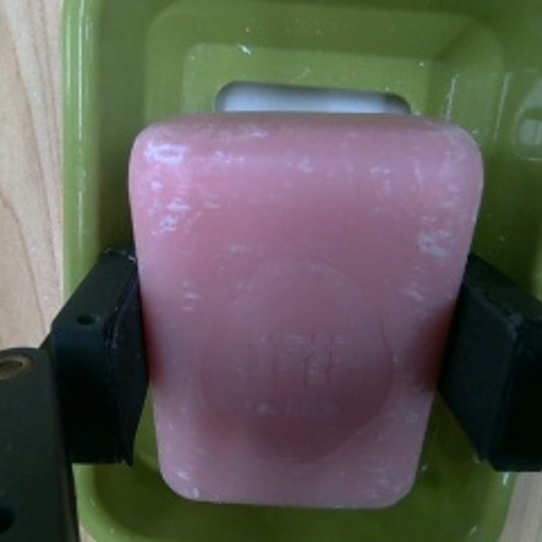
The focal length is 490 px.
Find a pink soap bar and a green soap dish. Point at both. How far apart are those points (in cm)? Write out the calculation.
Pink soap bar: at (306, 208), depth ≈ 6.7 cm
Green soap dish: at (497, 64), depth ≈ 9.9 cm
Offset across the image ≈ 5.5 cm
Depth offset = 9.9 − 6.7 = 3.2 cm
Straight-line distance = √(offset across the image² + depth offset²) = √(5.5² + 3.2²) = 6.4 cm
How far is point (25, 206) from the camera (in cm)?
12.9
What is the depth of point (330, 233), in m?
0.068
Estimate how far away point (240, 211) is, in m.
0.067
